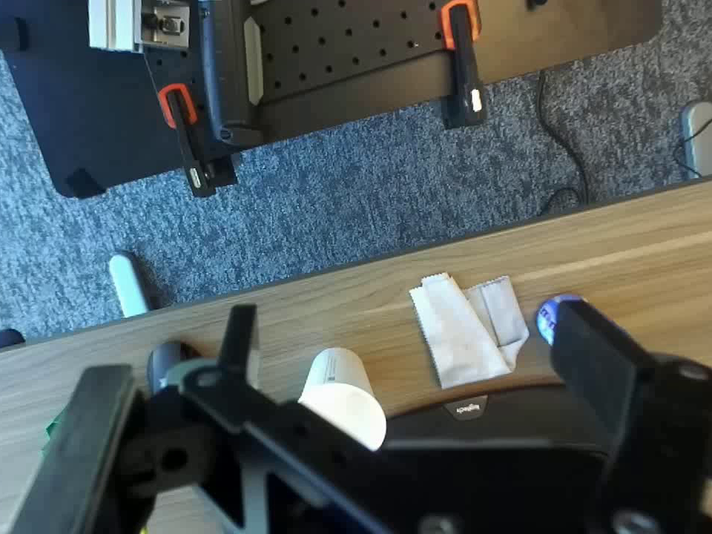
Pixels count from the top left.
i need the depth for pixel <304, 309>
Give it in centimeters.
Roughly 58.7 cm from the viewpoint.
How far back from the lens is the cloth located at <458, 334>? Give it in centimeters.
The depth is 58.1 cm.
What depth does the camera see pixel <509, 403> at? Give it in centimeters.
Around 59.6 cm.
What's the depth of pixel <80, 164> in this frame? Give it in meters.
0.532 m from the camera.
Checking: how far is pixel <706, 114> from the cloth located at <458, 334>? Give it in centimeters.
Roughly 99.8 cm.
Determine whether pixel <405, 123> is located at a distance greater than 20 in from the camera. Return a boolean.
true
